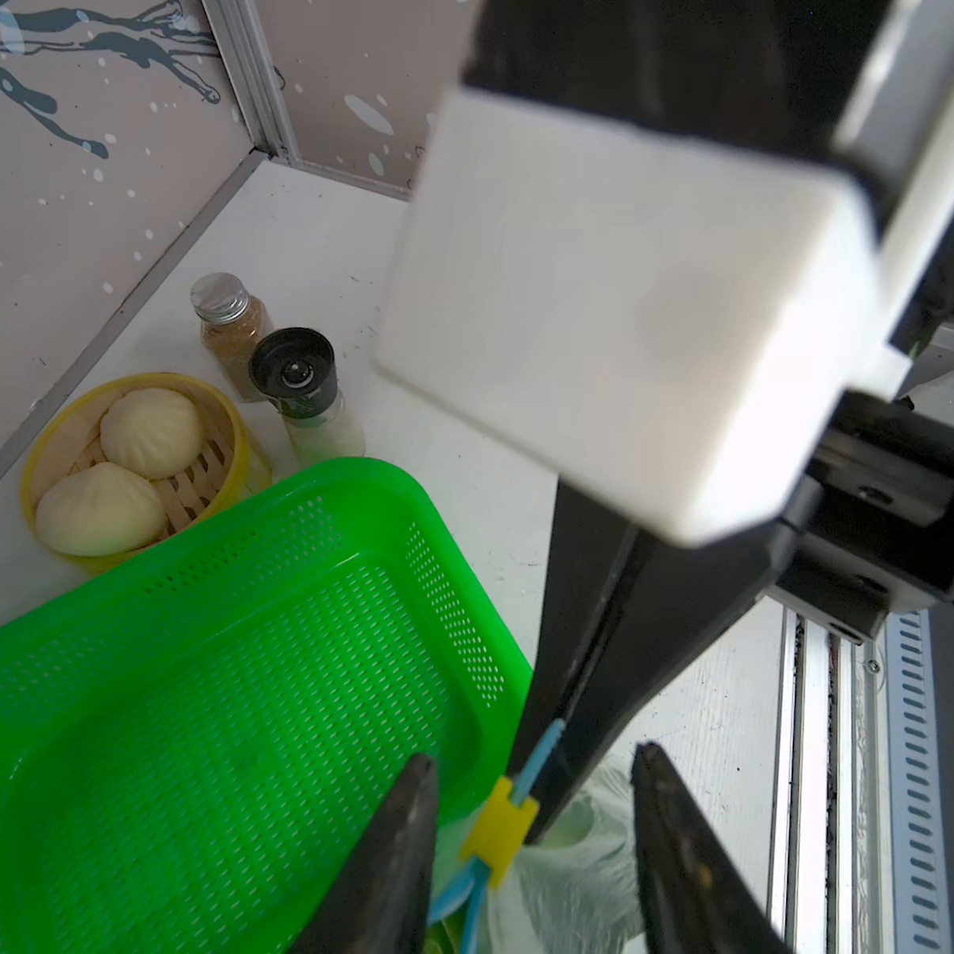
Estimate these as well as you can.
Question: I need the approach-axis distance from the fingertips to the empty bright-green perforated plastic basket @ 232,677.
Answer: 9.5 in

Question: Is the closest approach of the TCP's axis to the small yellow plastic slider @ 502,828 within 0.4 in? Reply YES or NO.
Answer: NO

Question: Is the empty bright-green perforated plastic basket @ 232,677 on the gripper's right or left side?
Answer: Left

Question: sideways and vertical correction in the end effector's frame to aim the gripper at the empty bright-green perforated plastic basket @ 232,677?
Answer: Left 9.1 in; down 9.4 in

